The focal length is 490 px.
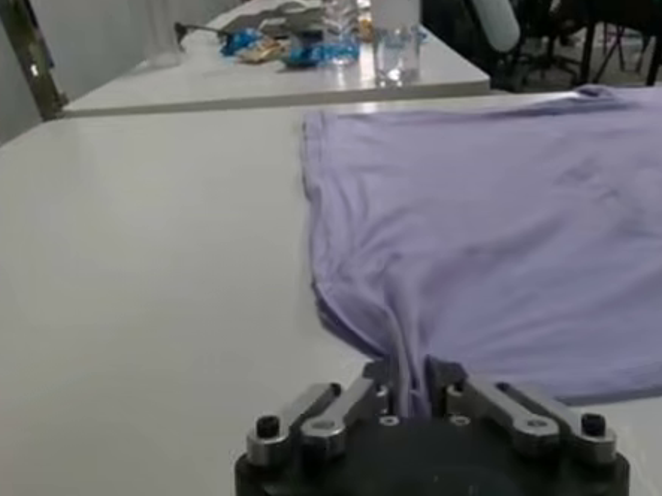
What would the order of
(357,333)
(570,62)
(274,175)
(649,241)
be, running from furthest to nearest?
(570,62) > (274,175) > (649,241) > (357,333)

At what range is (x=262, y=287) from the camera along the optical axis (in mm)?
298

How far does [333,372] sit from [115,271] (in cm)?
17.2

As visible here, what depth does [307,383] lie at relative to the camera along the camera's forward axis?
0.756 ft

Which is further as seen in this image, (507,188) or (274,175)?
(274,175)

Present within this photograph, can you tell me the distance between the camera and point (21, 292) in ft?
1.041

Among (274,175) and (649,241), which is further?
(274,175)

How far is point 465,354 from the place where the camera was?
0.252 metres

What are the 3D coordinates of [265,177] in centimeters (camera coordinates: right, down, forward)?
(-5.6, -6.1, 43.8)

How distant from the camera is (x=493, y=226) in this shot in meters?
0.325

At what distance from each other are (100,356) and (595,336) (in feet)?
0.843

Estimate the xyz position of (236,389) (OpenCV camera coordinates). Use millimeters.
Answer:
(-43, 65, 232)

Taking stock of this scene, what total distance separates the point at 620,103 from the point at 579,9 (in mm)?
2878

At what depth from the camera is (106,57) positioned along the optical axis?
2.397 metres

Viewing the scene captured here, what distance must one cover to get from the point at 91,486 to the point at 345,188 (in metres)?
0.257

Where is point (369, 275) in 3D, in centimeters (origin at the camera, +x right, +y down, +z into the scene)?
(2.3, 1.6, 28.7)

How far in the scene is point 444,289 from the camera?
274 mm

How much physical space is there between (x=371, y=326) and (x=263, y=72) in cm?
65.4

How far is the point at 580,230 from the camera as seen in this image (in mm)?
310

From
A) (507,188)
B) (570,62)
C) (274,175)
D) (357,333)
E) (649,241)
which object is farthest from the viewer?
(570,62)

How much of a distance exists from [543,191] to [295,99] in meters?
0.408

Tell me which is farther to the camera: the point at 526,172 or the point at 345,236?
the point at 526,172

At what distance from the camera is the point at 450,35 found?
267.0cm
